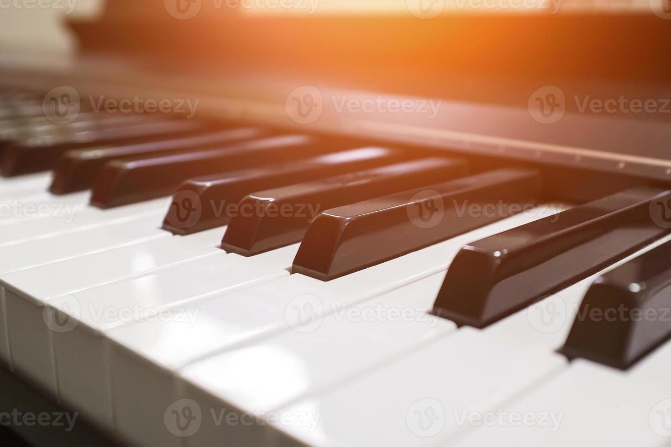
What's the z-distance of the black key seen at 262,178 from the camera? 32.0 cm
